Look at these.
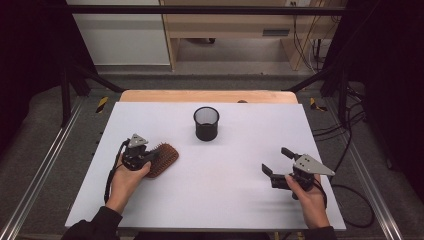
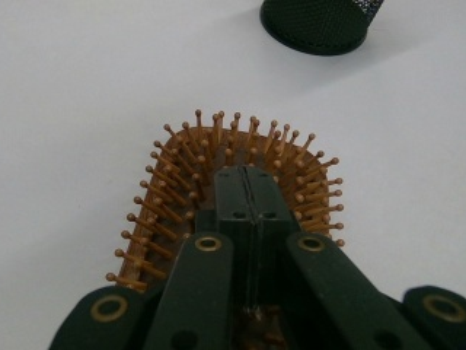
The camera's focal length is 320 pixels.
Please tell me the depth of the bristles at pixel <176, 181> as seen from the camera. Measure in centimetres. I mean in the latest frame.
12.2
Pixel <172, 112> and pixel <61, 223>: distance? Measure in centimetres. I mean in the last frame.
8.6
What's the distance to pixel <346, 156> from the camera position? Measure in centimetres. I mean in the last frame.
18.4
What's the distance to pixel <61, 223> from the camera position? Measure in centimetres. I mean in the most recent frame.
14.1
